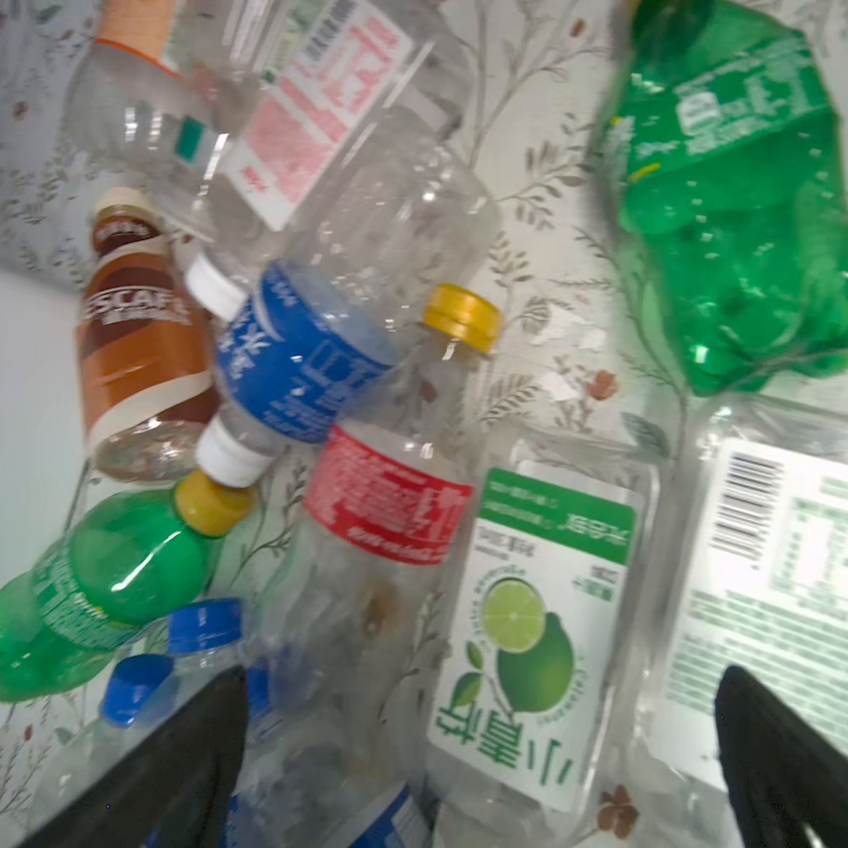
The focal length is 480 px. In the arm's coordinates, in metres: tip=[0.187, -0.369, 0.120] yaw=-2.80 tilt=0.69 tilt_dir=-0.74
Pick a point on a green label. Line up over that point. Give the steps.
Green label: at (584, 522)
Spot straight below the gripper: (549, 615)
Error right in the picture ≈ 0.012 m
Error up in the picture ≈ 0.029 m
Picture right, in the arm's axes = (cos(yaw), sin(yaw)) = (cos(-2.80), sin(-2.80)) = (-0.942, -0.335)
Picture up, in the arm's axes = (-sin(yaw), cos(yaw)) = (0.335, -0.942)
Move = error right * picture right + error up * picture up = 0.012 * (-0.942, -0.335) + 0.029 * (0.335, -0.942) = (-0.002, -0.031) m
Target = tip + move = (0.187, -0.369) + (-0.002, -0.031) = (0.185, -0.400) m
Distance to move = sqrt((-0.002)^2 + (-0.031)^2) = 0.031 m
Lined up before moving (within 0.02 m)? 0.031 >= 0.02, so no
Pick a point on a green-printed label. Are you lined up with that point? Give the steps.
Green-printed label: at (71, 613)
Spot straight below the gripper: (549, 615)
Error right in the picture ≈ -0.209 m
Error up in the picture ≈ -0.011 m
Picture right, in the arm's axes = (cos(yaw), sin(yaw)) = (cos(-2.80), sin(-2.80)) = (-0.942, -0.335)
Picture up, in the arm's axes = (-sin(yaw), cos(yaw)) = (0.335, -0.942)
Move = error right * picture right + error up * picture up = -0.209 * (-0.942, -0.335) + (-0.011) * (0.335, -0.942) = (0.193, 0.080) m
Target = tip + move = (0.187, -0.369) + (0.193, 0.080) = (0.380, -0.289) m
Distance to move = sqrt(0.193^2 + 0.080^2) = 0.209 m
Lined up (within 0.02 m)? 0.209 >= 0.02, so no
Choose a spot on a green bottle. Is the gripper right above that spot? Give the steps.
Green bottle: at (127, 567)
Spot straight below the gripper: (549, 615)
Error right in the picture ≈ -0.186 m
Error up in the picture ≈ 0.008 m
Picture right, in the arm's axes = (cos(yaw), sin(yaw)) = (cos(-2.80), sin(-2.80)) = (-0.942, -0.335)
Picture up, in the arm's axes = (-sin(yaw), cos(yaw)) = (0.335, -0.942)
Move = error right * picture right + error up * picture up = -0.186 * (-0.942, -0.335) + 0.008 * (0.335, -0.942) = (0.178, 0.055) m
Target = tip + move = (0.187, -0.369) + (0.178, 0.055) = (0.365, -0.314) m
Distance to move = sqrt(0.178^2 + 0.055^2) = 0.186 m
Lined up (within 0.02 m)? 0.186 >= 0.02, so no
